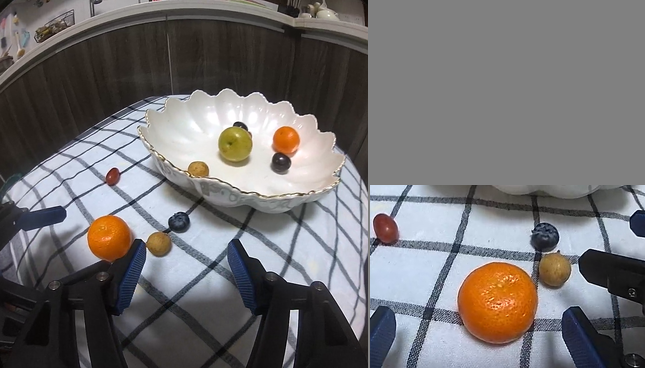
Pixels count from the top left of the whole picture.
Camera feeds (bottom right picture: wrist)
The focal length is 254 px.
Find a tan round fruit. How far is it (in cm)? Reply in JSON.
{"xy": [554, 269], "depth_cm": 15.5}
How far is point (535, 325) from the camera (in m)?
0.15
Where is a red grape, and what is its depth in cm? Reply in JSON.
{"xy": [385, 229], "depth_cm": 18.1}
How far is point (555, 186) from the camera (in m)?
0.18
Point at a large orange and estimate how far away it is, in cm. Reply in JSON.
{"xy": [498, 307], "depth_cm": 12.2}
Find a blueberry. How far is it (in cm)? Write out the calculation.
Location: (544, 236)
Edge pixels: (530, 238), (559, 238)
Apparent span = 559 - 530 = 29 px
Real span ≈ 2.2 cm
Depth = focal length · real span / apparent span = 254 · 2.2 / 29 = 19.3 cm
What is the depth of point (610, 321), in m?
0.15
